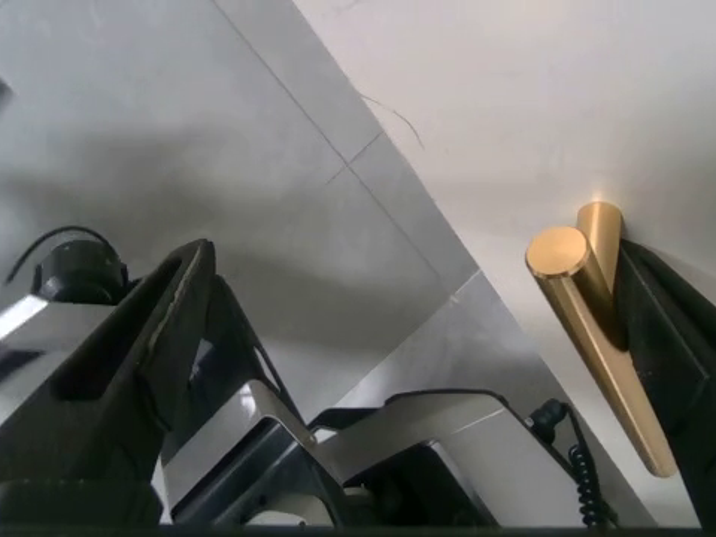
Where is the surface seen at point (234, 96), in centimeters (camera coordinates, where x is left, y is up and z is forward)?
(14.0, 19.9, 57.0)

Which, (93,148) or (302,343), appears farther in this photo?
(302,343)

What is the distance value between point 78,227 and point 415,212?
1.530ft

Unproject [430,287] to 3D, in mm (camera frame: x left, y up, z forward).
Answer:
(-132, -33, 867)

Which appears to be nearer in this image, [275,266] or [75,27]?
[75,27]

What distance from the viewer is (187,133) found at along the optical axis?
58.5cm

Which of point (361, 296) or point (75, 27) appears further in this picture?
point (361, 296)

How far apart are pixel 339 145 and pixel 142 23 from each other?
0.846 ft

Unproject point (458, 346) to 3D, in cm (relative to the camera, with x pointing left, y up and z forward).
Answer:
(-20.0, -15.3, 95.0)

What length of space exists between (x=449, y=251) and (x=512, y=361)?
9.34 inches

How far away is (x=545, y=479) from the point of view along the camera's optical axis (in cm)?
53.7

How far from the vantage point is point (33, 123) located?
1.776ft

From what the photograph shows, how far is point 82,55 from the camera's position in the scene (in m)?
0.508

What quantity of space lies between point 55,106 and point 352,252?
0.428 metres

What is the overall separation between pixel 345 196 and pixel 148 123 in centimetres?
27.1

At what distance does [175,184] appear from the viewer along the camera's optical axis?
0.623 meters

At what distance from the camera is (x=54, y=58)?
50.3cm

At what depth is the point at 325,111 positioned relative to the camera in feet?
2.010

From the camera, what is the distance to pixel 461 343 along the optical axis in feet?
3.115

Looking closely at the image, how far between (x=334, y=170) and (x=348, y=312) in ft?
0.900

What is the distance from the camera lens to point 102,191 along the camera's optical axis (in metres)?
0.601
